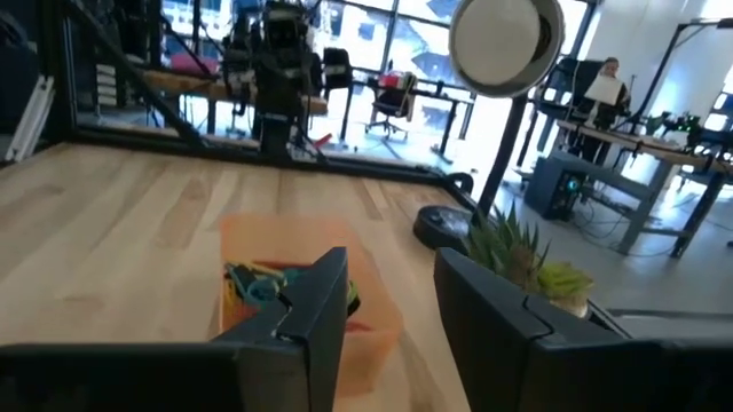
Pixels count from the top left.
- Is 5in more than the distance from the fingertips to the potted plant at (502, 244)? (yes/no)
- No
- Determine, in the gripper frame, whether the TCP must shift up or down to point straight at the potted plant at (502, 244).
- Down
